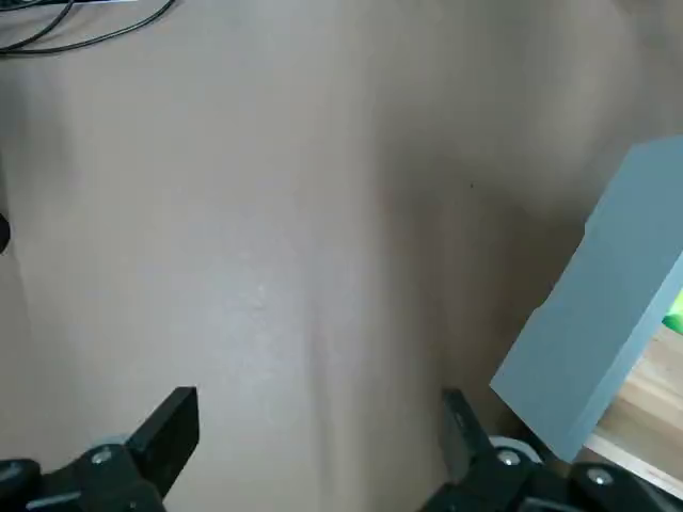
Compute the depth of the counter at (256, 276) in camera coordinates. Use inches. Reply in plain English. I'd estimate 24.3 inches.
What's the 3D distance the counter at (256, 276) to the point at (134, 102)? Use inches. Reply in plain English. About 11.9 inches apart.
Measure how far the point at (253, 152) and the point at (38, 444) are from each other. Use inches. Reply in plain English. Close to 21.8 inches.
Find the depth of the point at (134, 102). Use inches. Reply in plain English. 23.1 inches, roughly.
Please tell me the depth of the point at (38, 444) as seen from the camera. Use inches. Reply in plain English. 24.8 inches from the camera.
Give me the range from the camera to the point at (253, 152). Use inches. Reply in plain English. Looks like 23.6 inches.
